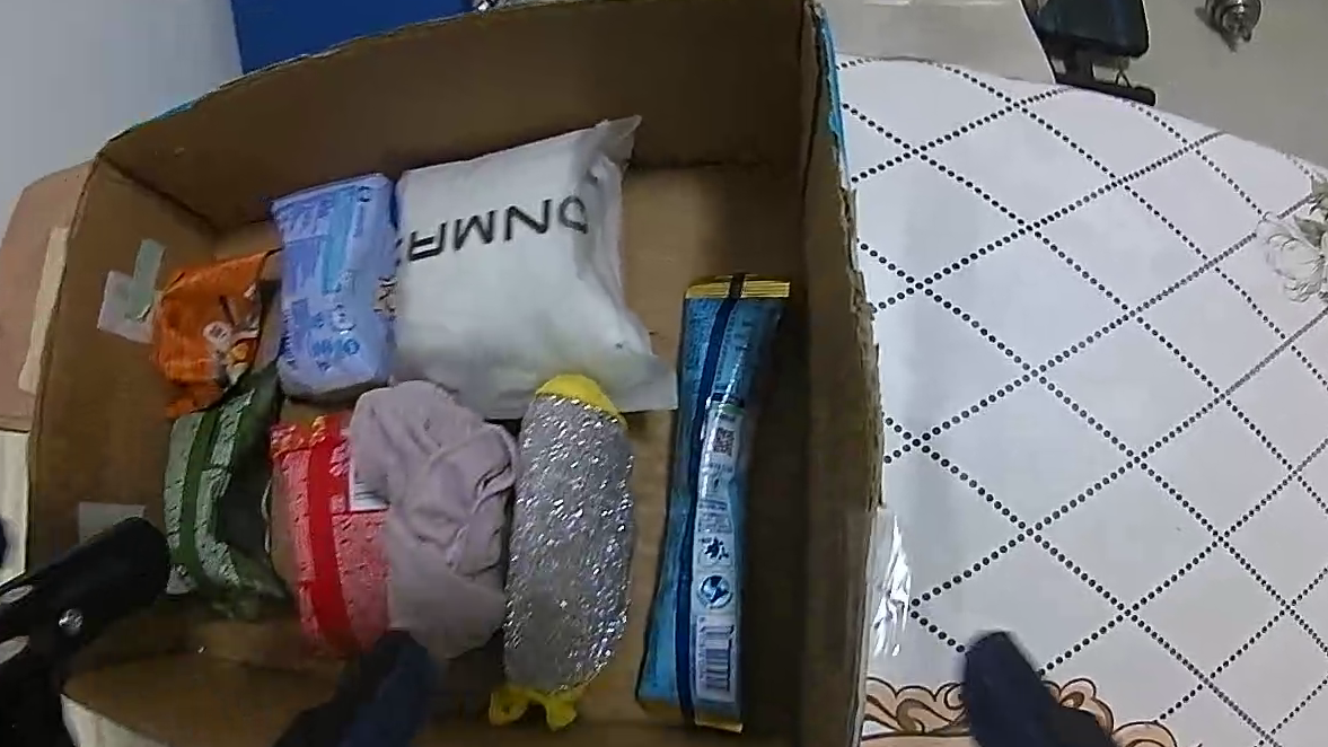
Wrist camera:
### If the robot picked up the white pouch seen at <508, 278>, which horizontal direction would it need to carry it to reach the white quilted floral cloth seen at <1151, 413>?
right

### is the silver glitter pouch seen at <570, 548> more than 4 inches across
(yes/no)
no

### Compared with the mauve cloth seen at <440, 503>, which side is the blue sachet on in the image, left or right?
right

